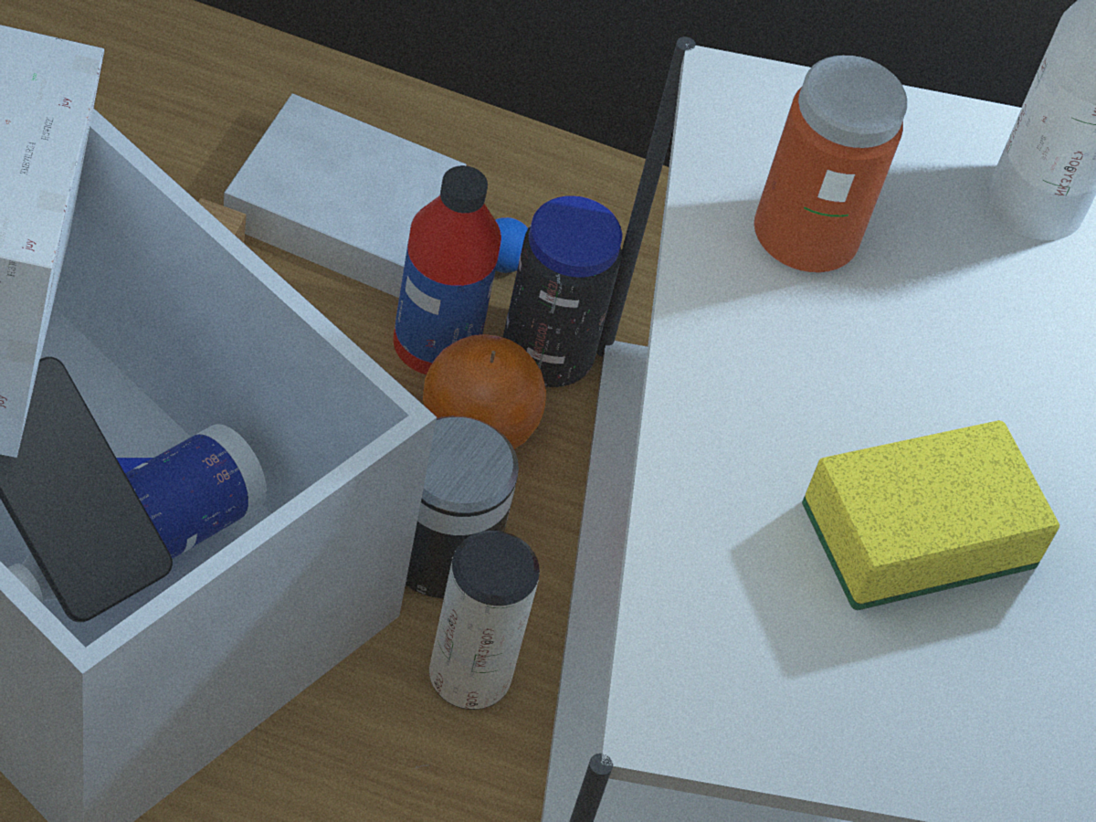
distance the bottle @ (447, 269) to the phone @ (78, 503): 0.30 meters
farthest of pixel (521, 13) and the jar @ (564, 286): pixel (521, 13)
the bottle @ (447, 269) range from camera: 1.62 meters
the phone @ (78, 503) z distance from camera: 1.47 meters
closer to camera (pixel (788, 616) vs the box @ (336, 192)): pixel (788, 616)
